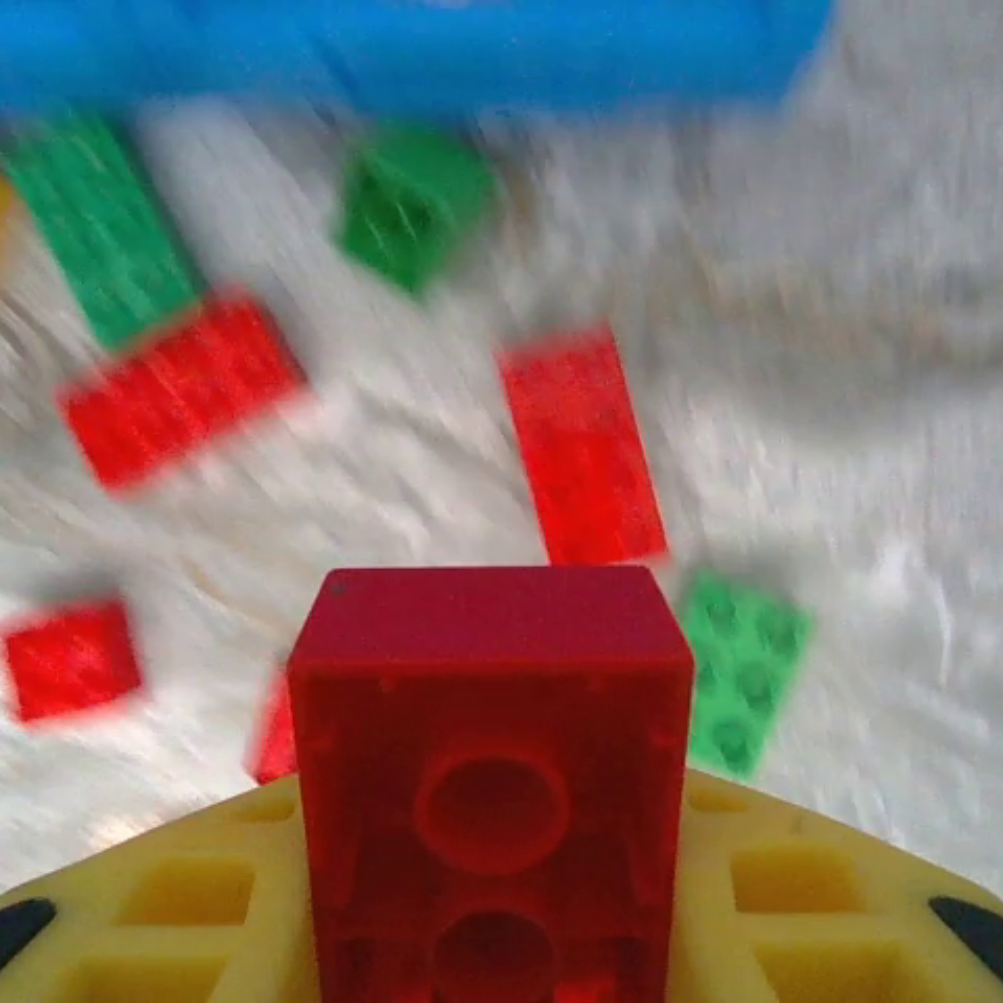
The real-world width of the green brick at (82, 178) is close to 3 cm.
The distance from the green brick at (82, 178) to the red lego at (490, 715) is 22 cm.
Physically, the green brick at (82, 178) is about 6 cm in length.
